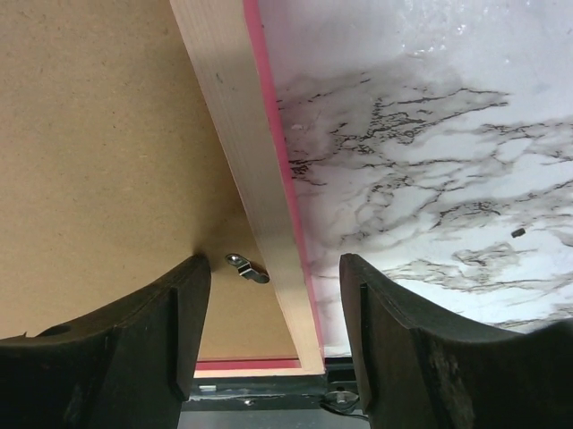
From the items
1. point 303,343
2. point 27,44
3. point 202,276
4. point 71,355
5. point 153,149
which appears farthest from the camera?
point 303,343

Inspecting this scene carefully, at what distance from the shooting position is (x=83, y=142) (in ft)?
0.362

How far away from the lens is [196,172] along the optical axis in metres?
0.118

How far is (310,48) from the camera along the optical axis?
0.094 m

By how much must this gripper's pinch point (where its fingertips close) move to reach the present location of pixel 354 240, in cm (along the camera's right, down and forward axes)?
(3.5, -0.9, 0.7)

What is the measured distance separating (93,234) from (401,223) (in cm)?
12.7

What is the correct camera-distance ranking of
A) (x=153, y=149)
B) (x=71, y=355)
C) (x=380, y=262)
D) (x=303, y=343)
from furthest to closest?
1. (x=303, y=343)
2. (x=380, y=262)
3. (x=153, y=149)
4. (x=71, y=355)

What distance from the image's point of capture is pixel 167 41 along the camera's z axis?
0.088m

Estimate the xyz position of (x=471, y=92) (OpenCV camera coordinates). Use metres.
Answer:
(0.054, -0.036, 0.102)

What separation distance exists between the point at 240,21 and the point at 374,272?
84 mm

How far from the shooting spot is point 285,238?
0.127 m

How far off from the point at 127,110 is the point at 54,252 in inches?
3.47

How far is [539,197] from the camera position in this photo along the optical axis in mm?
134

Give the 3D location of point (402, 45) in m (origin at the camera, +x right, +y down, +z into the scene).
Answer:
(0.030, -0.046, 0.093)

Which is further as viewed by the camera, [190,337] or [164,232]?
[164,232]

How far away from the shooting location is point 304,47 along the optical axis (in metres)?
0.094

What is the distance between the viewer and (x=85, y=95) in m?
0.099

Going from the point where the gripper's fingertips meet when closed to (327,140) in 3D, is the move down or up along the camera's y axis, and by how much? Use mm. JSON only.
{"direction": "up", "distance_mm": 45}

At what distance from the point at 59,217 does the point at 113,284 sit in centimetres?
4.6

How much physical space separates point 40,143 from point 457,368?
0.420ft

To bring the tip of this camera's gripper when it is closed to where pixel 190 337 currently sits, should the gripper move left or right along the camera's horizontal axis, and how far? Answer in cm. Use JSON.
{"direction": "left", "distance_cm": 2.7}

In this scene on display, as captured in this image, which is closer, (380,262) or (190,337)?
(190,337)

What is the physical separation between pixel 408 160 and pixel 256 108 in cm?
5.9

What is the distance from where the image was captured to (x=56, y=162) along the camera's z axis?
11.6 cm

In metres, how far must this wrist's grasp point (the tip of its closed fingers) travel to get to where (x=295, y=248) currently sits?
0.021

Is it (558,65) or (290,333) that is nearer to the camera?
(558,65)

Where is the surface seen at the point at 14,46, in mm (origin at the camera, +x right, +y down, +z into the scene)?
(-71, -44, 90)
